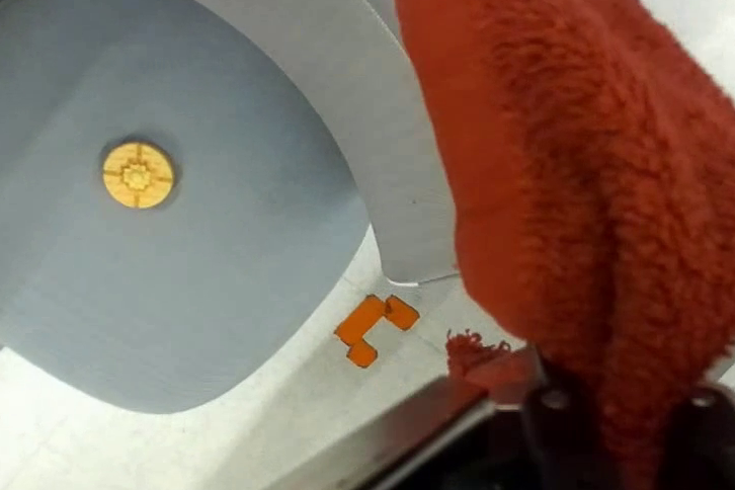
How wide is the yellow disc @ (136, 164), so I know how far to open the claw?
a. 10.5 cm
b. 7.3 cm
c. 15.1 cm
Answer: b
